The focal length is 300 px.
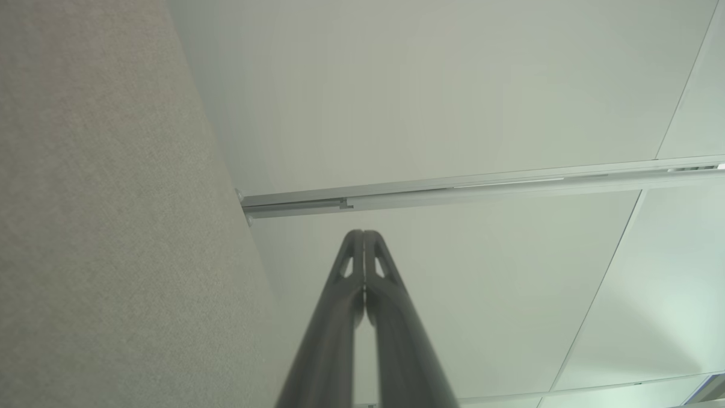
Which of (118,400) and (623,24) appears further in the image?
(623,24)

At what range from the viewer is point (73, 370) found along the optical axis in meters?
0.146

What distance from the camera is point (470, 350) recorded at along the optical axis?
1.025 m

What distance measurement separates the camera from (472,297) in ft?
2.970

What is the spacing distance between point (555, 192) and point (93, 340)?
87.6cm

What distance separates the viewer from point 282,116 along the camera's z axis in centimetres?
61.7

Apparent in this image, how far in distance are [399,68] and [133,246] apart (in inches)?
21.42

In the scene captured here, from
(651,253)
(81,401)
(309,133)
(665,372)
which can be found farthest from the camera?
(665,372)

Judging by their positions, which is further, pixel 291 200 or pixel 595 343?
pixel 595 343

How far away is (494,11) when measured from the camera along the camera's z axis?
0.552 meters

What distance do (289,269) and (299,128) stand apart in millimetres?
397

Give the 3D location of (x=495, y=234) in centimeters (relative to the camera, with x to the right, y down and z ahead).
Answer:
(36.5, 8.5, 79.9)

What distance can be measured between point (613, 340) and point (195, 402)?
141.4cm

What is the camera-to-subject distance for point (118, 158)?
0.199 m

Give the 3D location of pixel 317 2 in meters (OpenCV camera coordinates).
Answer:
(-0.079, -0.353, 0.526)

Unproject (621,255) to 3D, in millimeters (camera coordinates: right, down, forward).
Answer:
(781, 154, 845)

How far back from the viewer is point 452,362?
1.051 m

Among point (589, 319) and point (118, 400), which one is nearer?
point (118, 400)

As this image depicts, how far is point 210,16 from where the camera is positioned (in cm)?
51.9

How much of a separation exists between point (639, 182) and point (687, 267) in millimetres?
464

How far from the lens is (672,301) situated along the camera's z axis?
0.968 meters

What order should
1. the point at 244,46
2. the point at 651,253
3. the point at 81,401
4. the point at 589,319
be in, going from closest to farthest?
the point at 81,401 → the point at 244,46 → the point at 651,253 → the point at 589,319

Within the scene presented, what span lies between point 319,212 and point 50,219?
60.0 centimetres
